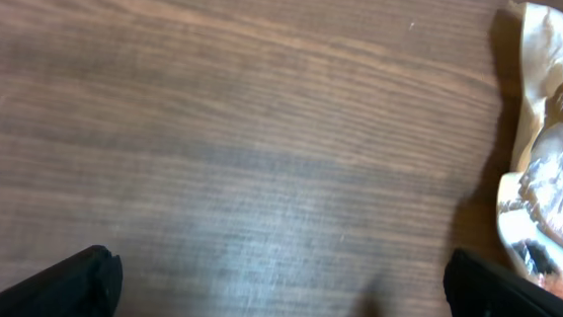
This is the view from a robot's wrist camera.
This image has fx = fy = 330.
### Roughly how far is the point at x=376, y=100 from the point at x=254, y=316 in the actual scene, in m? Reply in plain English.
The actual distance between the point at x=376, y=100 and the point at x=254, y=316 is close to 0.111 m.

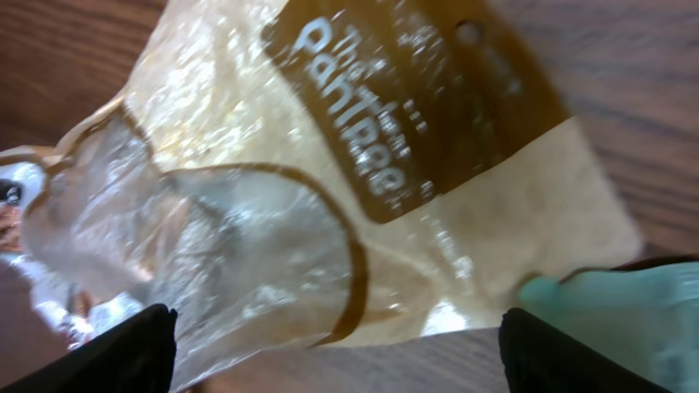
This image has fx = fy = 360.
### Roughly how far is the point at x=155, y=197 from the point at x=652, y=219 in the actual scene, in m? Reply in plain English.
The actual distance between the point at x=155, y=197 and the point at x=652, y=219 is close to 0.151 m.

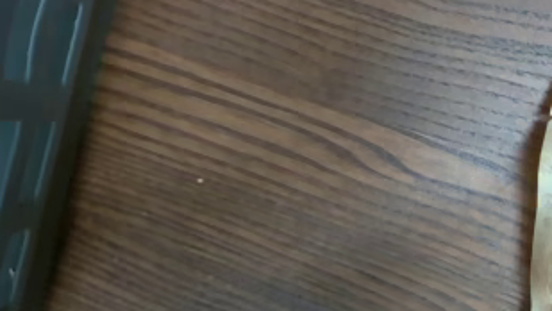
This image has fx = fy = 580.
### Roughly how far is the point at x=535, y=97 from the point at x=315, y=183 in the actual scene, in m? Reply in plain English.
The actual distance between the point at x=535, y=97 and the point at x=315, y=183 is close to 0.089 m.

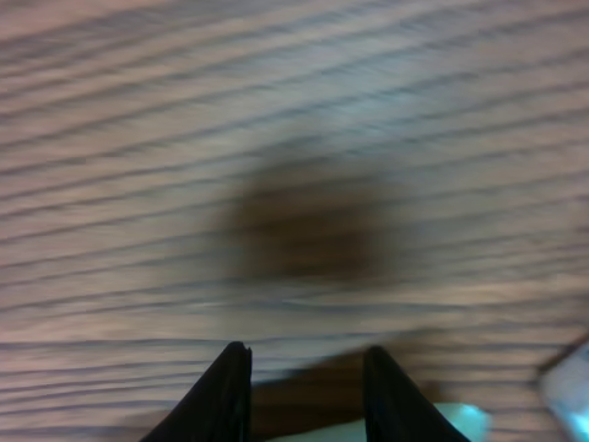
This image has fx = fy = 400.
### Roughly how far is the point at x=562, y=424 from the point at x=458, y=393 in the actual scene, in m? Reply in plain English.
The actual distance between the point at x=562, y=424 and the point at x=458, y=393 is close to 0.036 m.

